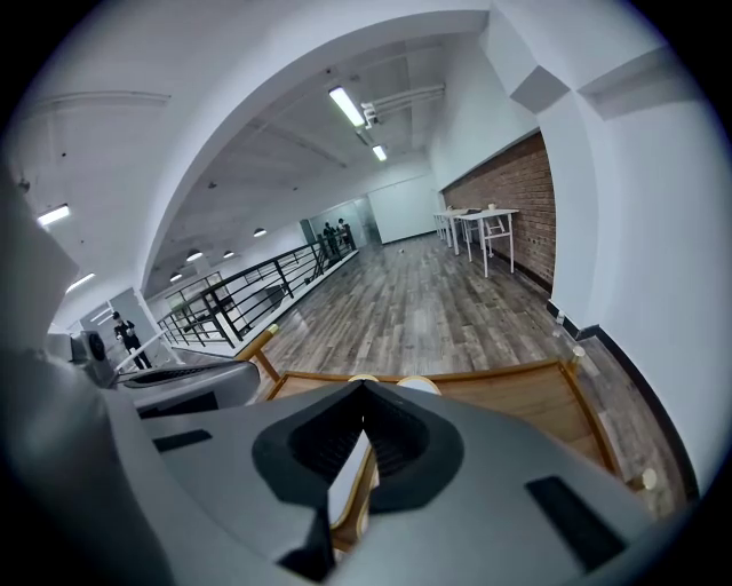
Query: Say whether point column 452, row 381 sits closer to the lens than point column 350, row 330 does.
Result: Yep
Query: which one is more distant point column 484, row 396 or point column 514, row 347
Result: Point column 514, row 347
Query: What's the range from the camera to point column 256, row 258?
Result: 5.06m
